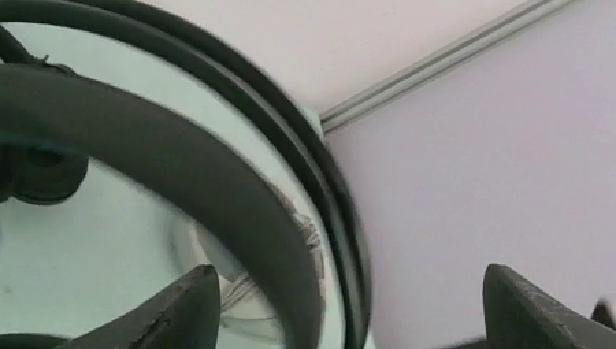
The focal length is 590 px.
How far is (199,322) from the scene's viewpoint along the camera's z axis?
126 millimetres

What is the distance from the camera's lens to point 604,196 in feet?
2.569

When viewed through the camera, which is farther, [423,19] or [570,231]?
[423,19]

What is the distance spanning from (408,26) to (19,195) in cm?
61.1

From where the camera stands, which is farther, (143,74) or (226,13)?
(226,13)

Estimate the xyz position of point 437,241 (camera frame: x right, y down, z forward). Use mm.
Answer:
(205, 106, 911)

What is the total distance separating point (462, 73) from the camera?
96.3 cm

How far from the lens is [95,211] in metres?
0.563

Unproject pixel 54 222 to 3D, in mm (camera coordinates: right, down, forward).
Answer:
(-216, 42, 522)

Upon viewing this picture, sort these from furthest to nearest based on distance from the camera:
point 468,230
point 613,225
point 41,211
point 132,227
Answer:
point 468,230 > point 613,225 > point 132,227 > point 41,211

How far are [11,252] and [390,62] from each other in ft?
2.170

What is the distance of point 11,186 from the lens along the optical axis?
1.540ft

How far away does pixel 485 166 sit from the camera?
0.897 m

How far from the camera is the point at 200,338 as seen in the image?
12.8 cm

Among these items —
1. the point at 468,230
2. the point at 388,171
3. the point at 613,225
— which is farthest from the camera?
the point at 388,171

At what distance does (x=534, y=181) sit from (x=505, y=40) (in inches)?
9.50

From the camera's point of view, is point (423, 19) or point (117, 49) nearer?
point (117, 49)

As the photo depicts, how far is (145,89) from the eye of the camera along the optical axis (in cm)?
69.6

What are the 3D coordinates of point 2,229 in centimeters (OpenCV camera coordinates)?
(-23.8, 4.4, 48.1)

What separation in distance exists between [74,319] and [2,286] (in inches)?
2.49

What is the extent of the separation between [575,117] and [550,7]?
0.593 feet

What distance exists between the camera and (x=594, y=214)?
0.785 metres

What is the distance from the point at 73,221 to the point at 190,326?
45.5 cm
